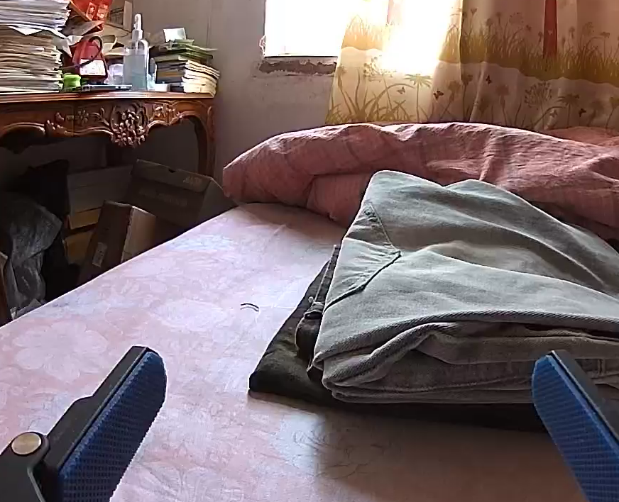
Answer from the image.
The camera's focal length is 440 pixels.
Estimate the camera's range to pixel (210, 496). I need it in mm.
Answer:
In camera coordinates, pixel (210, 496) has a depth of 185 millimetres.
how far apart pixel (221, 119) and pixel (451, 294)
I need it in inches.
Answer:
A string stretched from pixel (221, 119) to pixel (451, 294) would measure 50.2 inches.
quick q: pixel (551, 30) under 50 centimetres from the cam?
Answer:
No
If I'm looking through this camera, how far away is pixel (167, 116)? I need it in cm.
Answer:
The z-distance from the camera to pixel (167, 116) is 109.1 centimetres.
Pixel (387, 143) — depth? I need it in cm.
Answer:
From the viewpoint of this photo, pixel (387, 143) is 58.1 centimetres away.
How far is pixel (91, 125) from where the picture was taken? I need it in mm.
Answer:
The camera sees pixel (91, 125) at a depth of 833 millimetres.
